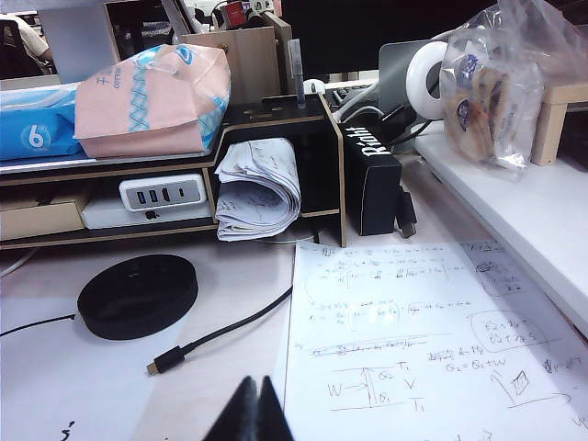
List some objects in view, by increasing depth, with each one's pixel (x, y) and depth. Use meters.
black USB cable: [163, 363]; 0.304 m
white paper with handwriting: [445, 342]; 0.308 m
pink tissue package: [163, 99]; 0.362 m
blue wipes package: [36, 122]; 0.372 m
black round disc: [142, 296]; 0.388 m
white power strip: [178, 190]; 0.396 m
white paper with handwriting: [260, 196]; 0.404 m
clear plastic bread bag: [496, 68]; 0.406 m
black box: [373, 175]; 0.415 m
black USB cable: [406, 220]; 0.435 m
pen: [293, 45]; 0.489 m
white tape roll: [419, 97]; 0.496 m
black desk organizer shelf: [316, 139]; 0.532 m

